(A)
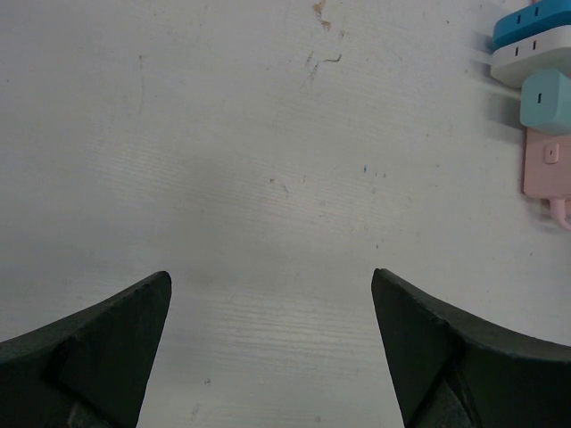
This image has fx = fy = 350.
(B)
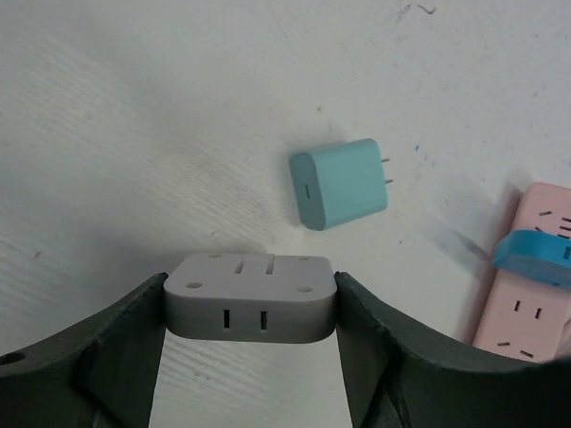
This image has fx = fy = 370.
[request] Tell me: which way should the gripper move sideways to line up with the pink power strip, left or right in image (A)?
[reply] Right
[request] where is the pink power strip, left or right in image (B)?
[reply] Right
